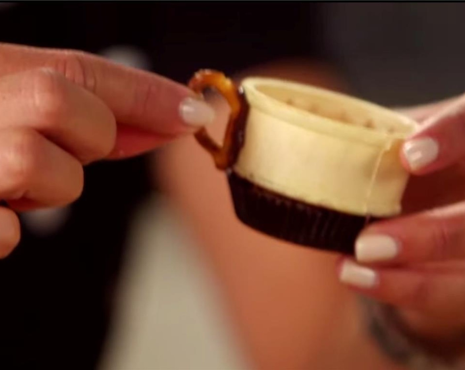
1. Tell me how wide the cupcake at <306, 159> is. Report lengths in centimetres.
My estimate is 4.5 cm.
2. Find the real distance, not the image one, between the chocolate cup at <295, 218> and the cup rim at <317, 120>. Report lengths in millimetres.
Roughly 33 mm in a straight line.
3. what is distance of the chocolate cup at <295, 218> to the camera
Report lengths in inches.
13.3 in, roughly.
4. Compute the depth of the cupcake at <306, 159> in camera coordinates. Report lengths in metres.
Somewhere near 0.326 m.
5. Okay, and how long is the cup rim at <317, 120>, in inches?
Roughly 1.9 in.
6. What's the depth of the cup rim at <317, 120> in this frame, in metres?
0.320 m.
